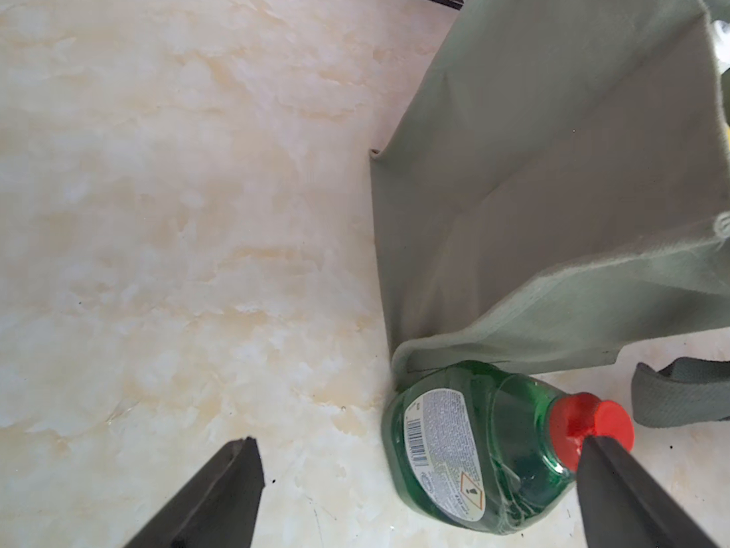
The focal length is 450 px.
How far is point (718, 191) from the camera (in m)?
0.138
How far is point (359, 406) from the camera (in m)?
0.343
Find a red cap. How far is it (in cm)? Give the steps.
Pixel: (581, 417)
Edge pixels: (551, 440), (627, 412)
Size in the image = √((627 − 551)² + (440 − 412)²) = 81 px
True size ≈ 3.4 cm
Distance = focal length × true size / size in the image = 450 × 3.4 / 81 = 18.9 cm
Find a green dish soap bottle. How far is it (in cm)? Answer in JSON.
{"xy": [484, 434], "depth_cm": 22.9}
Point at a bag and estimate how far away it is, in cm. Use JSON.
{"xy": [572, 54], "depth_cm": 22.2}
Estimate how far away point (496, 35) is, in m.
0.273
